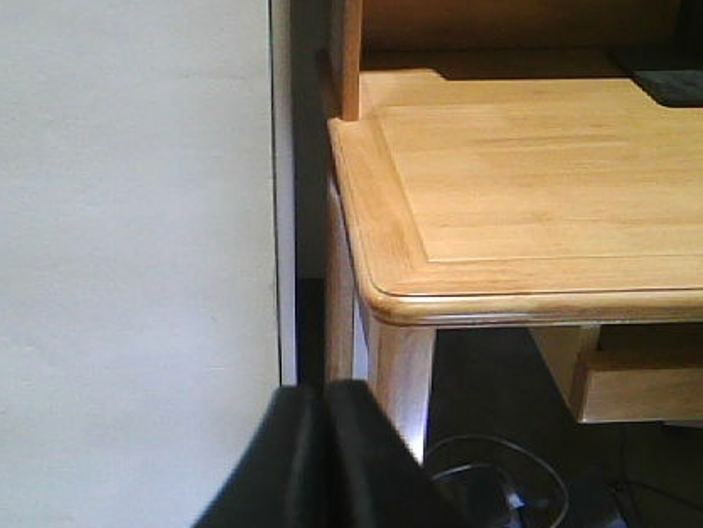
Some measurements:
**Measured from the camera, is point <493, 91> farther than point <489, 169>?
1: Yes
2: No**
1

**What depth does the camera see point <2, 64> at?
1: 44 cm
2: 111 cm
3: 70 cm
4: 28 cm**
3

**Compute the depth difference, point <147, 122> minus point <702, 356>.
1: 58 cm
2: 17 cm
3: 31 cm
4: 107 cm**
2

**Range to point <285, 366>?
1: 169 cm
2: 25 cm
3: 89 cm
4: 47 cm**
3

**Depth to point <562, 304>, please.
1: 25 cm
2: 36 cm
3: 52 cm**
3

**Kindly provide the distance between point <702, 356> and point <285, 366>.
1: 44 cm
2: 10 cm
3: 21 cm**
1

